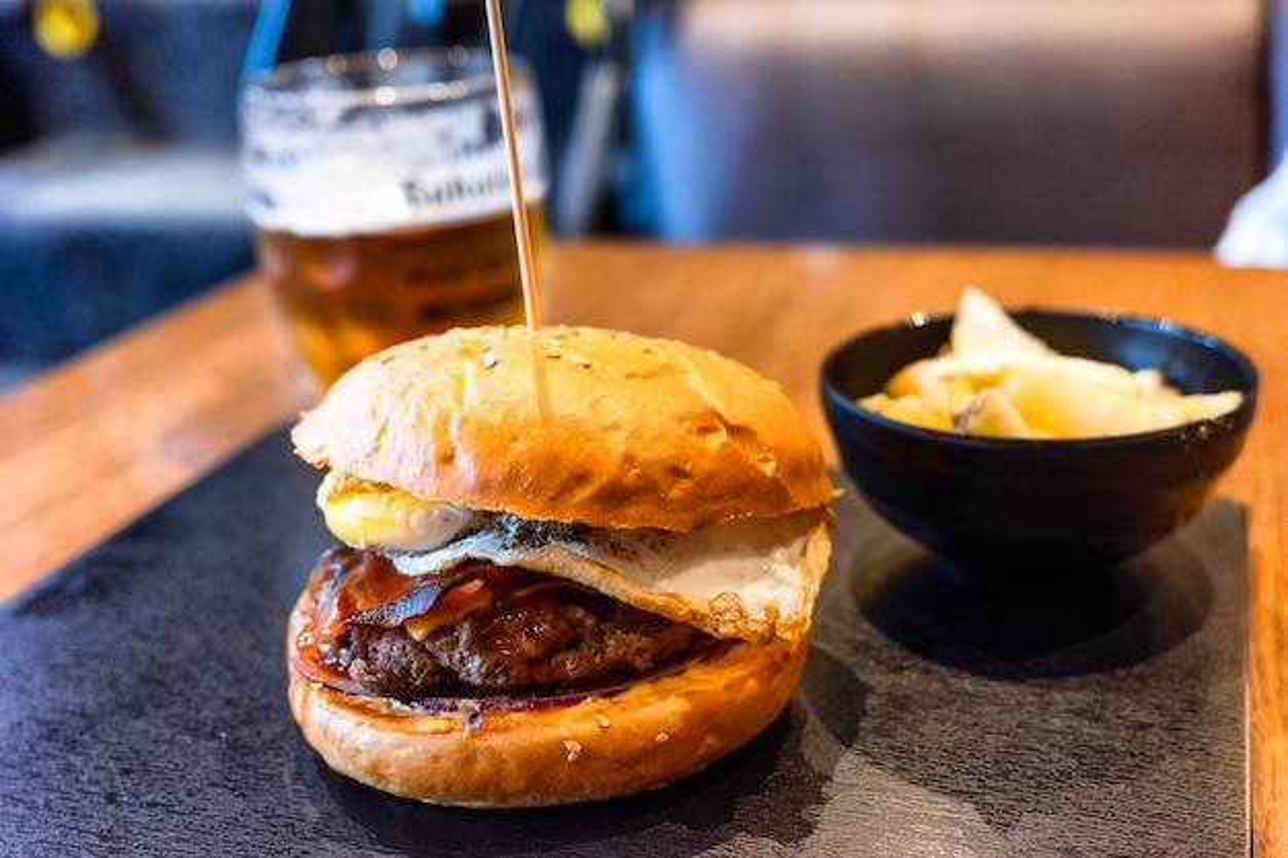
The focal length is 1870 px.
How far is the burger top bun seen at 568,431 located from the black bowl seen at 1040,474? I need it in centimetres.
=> My estimate is 11.4 cm.
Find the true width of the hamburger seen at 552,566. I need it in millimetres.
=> Close to 107 mm.
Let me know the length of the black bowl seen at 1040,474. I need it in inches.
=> I'd put the black bowl seen at 1040,474 at 3.8 in.
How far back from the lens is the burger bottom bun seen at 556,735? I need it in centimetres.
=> 39.5 cm from the camera.
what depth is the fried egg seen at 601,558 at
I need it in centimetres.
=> Estimated at 40.6 cm.
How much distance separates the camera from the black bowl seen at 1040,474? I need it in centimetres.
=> Depth: 43.3 cm.
